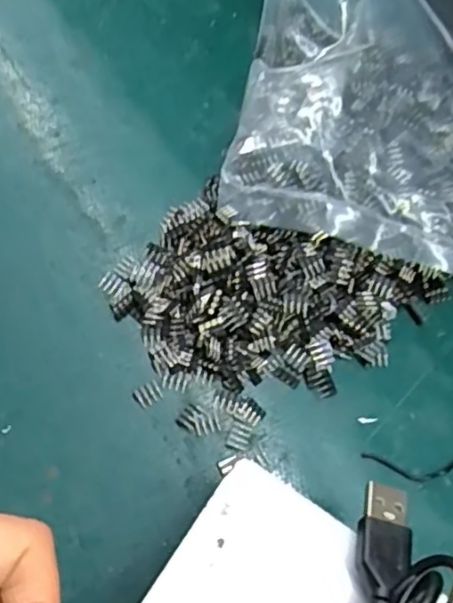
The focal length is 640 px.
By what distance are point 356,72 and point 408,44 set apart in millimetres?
36

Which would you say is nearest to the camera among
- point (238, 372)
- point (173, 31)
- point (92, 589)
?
point (92, 589)

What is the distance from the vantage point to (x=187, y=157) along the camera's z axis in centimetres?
27.7

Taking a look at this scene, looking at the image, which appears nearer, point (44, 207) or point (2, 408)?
point (2, 408)

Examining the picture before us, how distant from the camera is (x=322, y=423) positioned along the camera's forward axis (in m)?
0.24

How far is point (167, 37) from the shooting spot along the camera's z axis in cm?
30.2

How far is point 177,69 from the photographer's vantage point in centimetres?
29.5

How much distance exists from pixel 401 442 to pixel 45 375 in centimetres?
13.5

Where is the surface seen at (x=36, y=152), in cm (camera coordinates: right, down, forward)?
(-8.2, -6.3, 26.8)

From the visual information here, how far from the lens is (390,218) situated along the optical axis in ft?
0.82

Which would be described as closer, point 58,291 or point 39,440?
point 39,440

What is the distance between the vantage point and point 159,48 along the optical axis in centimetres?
29.9

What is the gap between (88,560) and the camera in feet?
0.69

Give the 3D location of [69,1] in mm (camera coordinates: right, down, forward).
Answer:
(-75, -141, 302)

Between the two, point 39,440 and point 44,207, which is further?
point 44,207

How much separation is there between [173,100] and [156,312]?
10.5 cm

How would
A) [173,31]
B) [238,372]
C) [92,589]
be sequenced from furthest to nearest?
[173,31]
[238,372]
[92,589]

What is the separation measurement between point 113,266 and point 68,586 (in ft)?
0.39

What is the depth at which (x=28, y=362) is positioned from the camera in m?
0.23

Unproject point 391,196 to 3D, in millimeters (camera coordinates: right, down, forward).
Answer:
(61, -39, 252)

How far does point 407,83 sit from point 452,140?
33 millimetres

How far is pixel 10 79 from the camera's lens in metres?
0.28

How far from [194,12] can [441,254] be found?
16.3 cm
